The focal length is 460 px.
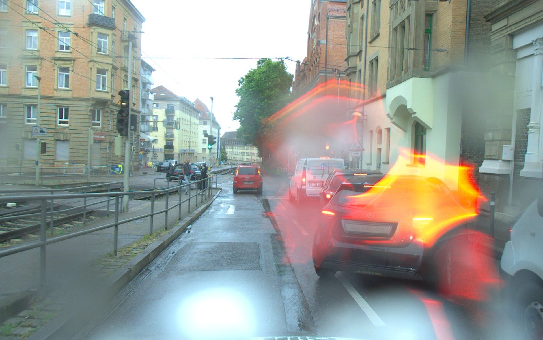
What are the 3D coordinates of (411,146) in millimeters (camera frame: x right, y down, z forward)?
(6069, -865, 20421)

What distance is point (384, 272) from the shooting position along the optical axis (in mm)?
5523

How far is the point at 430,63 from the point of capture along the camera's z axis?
17799 millimetres

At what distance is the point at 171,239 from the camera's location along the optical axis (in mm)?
8796

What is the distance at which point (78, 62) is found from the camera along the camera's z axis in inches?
1867

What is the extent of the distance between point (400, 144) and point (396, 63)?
366cm

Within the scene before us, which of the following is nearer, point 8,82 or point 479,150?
point 479,150

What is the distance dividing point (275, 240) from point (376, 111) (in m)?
18.2

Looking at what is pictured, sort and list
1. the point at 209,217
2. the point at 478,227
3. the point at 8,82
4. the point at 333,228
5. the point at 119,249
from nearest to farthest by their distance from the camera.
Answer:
the point at 478,227 → the point at 333,228 → the point at 119,249 → the point at 209,217 → the point at 8,82

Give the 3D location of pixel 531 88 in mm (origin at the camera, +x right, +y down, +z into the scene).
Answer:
(6602, -1940, 11814)

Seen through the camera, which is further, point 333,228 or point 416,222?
point 333,228

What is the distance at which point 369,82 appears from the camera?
2806 cm

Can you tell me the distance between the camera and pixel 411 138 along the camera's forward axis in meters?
20.4

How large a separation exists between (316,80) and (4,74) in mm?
34999

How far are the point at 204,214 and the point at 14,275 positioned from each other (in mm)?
9680

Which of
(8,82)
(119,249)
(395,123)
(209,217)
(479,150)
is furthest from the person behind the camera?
(8,82)

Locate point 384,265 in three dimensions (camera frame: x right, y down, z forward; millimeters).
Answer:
(1305, 1123, 5501)

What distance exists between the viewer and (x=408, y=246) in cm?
542

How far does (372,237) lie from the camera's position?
5583mm

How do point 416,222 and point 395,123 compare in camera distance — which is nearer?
point 416,222

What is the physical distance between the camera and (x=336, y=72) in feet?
177

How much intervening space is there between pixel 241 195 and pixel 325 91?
33.1 m

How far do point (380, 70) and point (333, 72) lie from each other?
29367 mm
